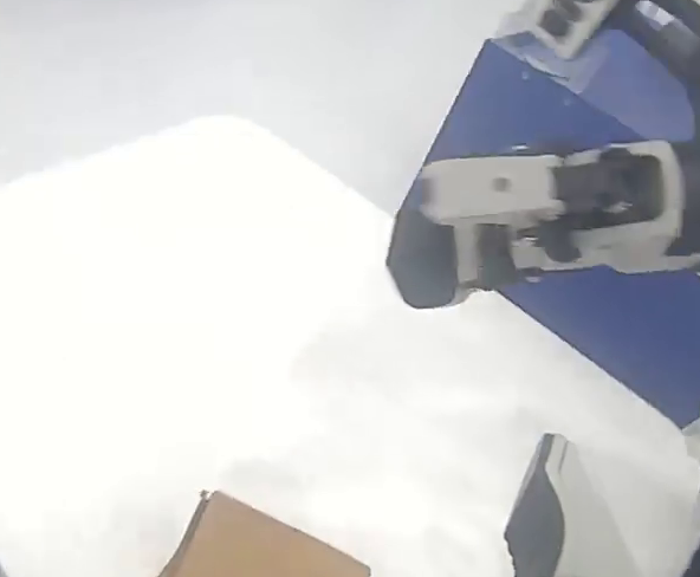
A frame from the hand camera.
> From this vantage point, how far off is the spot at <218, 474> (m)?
about 0.336 m
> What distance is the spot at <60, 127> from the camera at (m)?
about 1.751 m
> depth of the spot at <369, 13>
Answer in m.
about 3.275 m
